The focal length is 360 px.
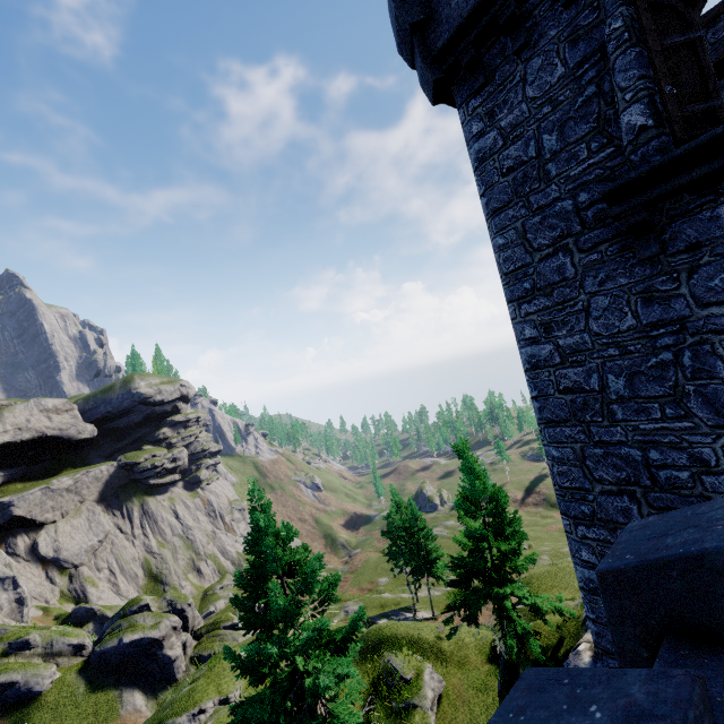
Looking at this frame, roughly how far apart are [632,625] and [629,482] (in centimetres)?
379

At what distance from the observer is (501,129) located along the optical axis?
8.00 meters

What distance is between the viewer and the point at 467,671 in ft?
62.5

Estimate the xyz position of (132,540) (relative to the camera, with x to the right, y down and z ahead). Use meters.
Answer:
(-38.03, 29.58, 60.09)

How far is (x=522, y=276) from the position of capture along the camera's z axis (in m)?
8.09

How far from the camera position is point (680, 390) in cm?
612

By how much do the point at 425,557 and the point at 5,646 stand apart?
37463mm

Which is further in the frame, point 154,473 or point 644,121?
point 154,473

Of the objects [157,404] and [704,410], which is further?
[157,404]

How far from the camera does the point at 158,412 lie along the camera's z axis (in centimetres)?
7206

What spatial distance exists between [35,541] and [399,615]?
50.5 metres

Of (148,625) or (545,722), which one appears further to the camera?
(148,625)

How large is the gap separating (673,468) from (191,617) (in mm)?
37408

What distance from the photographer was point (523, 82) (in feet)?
24.6

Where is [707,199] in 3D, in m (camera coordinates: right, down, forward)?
(5.29, -2.48, 5.54)

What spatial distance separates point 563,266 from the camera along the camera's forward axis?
7352mm

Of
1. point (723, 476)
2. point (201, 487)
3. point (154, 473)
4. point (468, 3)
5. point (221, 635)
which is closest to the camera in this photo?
point (723, 476)

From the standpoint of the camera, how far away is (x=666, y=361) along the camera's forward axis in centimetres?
621

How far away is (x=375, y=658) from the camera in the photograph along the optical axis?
67.0ft

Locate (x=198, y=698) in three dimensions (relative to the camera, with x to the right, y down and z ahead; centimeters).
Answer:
(-809, 1665, 1791)

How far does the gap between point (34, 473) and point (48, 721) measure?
4590 cm

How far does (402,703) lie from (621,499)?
53.8ft

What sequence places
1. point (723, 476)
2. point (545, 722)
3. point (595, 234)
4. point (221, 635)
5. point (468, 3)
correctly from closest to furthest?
1. point (545, 722)
2. point (723, 476)
3. point (595, 234)
4. point (468, 3)
5. point (221, 635)
